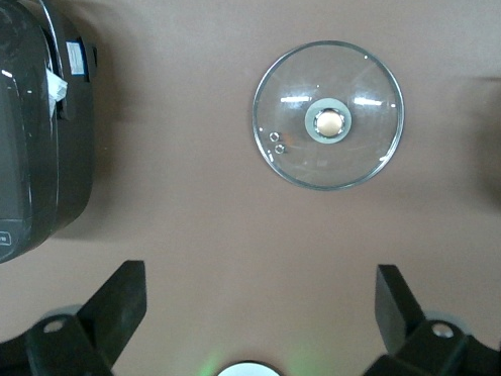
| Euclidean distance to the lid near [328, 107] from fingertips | 0.443 m |
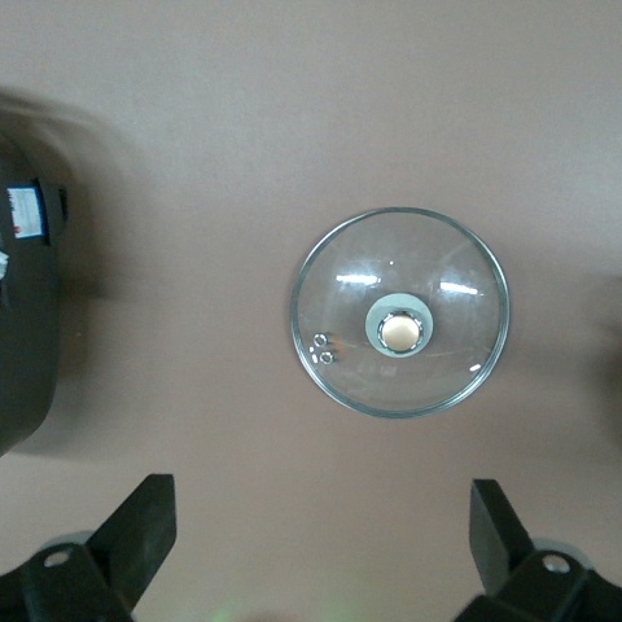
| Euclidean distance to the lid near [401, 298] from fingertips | 0.373 m |
